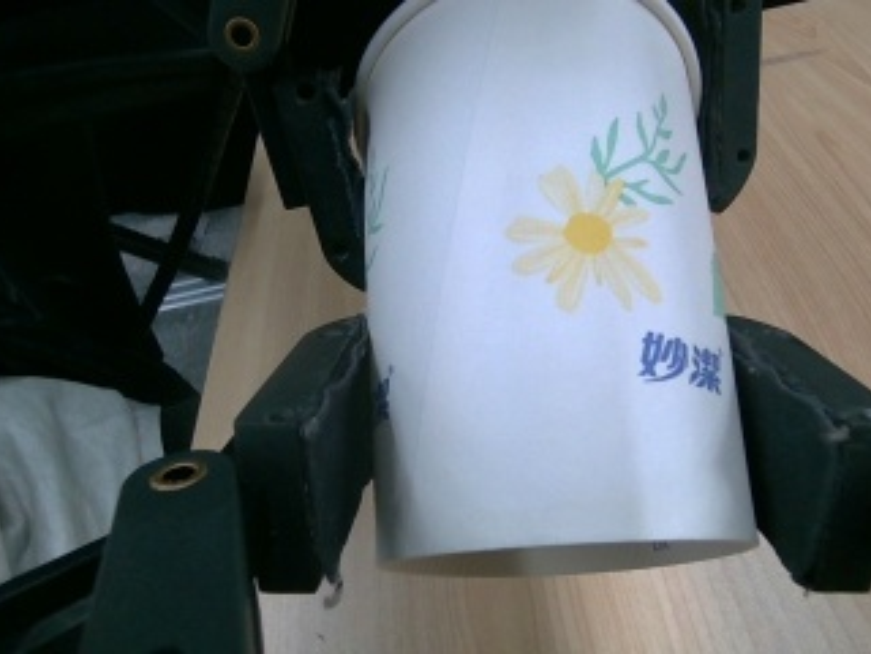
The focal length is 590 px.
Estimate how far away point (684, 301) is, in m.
0.074
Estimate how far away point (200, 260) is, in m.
1.219
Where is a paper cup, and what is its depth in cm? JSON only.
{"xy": [562, 470], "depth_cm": 6.5}
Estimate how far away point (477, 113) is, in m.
0.077
